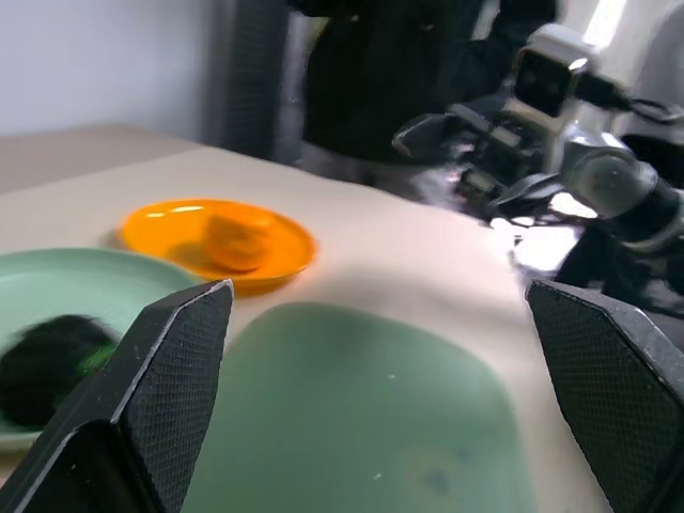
the point at (x=663, y=449) distance from viewpoint = 61 millimeters.
less depth (the point at (x=174, y=283) vs the point at (x=329, y=34)) = The point at (x=174, y=283).
camera-to-point at (x=522, y=162) distance = 297 millimeters.
depth to the point at (x=179, y=281) = 340 millimeters.
closer one (the point at (x=579, y=392), the point at (x=384, y=336)) = The point at (x=579, y=392).
the point at (x=663, y=449) → the point at (x=329, y=34) length = 980 millimeters.
the point at (x=179, y=281) → the point at (x=174, y=283) length = 4 millimeters.
